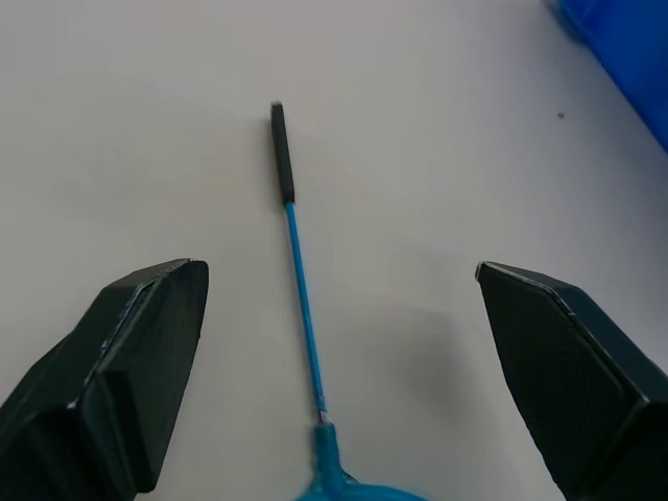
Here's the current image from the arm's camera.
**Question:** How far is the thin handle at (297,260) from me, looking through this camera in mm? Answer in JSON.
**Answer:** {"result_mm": 112}

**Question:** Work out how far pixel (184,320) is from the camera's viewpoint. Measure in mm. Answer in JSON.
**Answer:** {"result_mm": 81}

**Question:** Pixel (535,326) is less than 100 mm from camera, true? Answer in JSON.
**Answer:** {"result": true}

